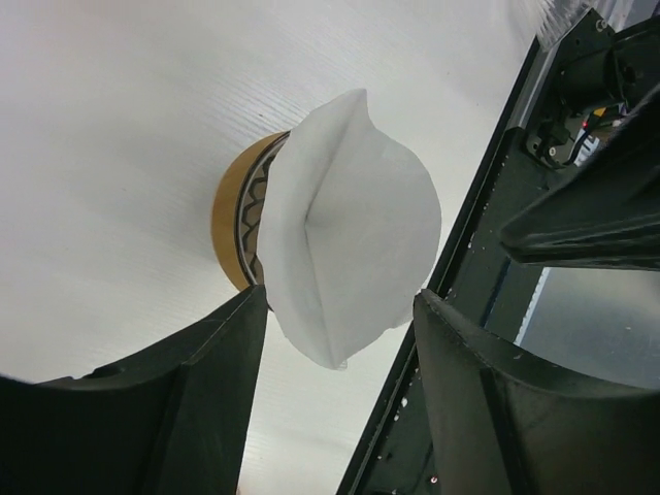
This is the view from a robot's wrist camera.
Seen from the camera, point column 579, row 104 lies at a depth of 0.455 m.
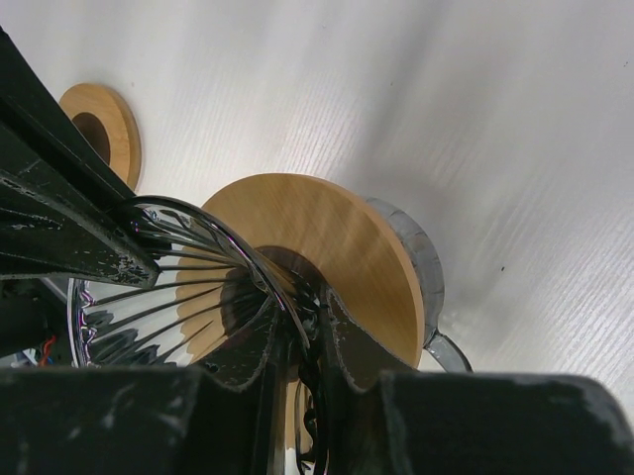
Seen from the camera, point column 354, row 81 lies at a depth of 0.242 m.
